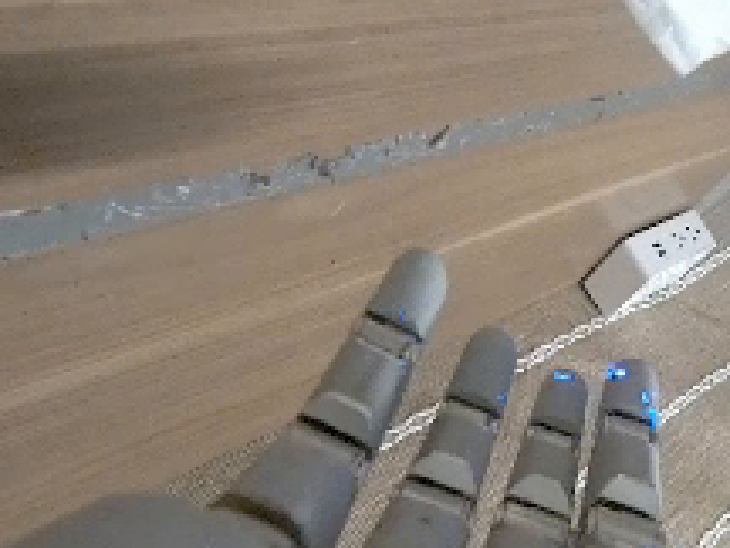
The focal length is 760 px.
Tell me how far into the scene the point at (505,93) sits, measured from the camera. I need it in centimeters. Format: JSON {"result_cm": 36.2}
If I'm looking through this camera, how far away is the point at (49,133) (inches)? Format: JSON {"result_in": 9.0}
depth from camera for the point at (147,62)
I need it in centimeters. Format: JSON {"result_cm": 22.9}
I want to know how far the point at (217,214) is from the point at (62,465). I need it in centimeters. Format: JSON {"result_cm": 15.5}
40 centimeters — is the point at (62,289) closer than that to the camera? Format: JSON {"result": true}
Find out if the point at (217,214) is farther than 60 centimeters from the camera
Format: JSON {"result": false}
